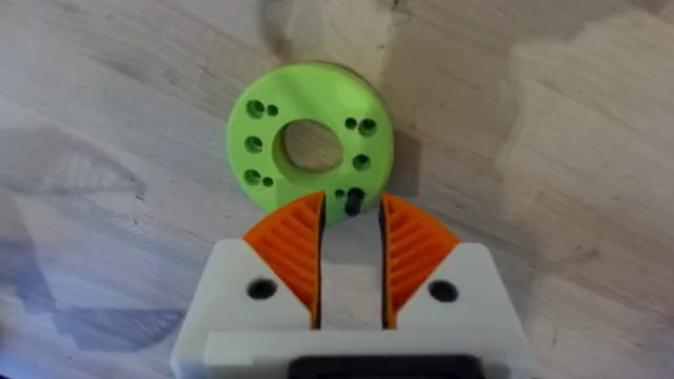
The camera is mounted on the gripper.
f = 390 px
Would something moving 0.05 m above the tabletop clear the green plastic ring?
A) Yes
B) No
A

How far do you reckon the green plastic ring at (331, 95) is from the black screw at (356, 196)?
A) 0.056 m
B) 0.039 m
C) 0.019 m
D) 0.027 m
A

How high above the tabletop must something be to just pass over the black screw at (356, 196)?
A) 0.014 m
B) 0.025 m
B

